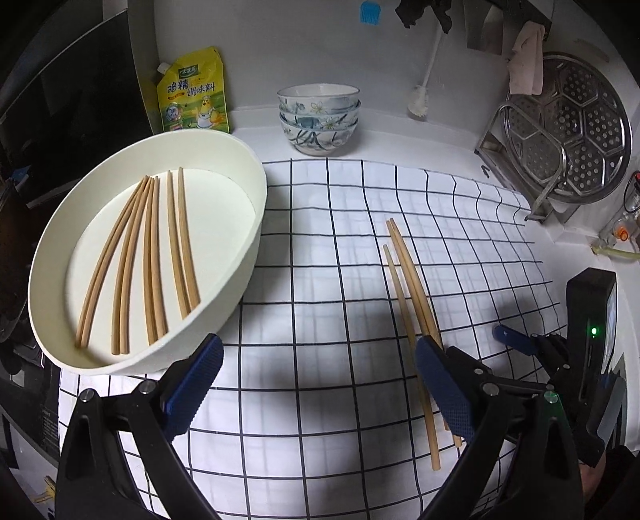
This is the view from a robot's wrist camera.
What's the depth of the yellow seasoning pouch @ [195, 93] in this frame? 29.8 cm
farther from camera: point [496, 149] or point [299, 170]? Point [496, 149]
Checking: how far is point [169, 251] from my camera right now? 21.0 cm
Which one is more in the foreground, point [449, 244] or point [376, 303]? Point [376, 303]
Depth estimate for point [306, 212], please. 27.7 cm
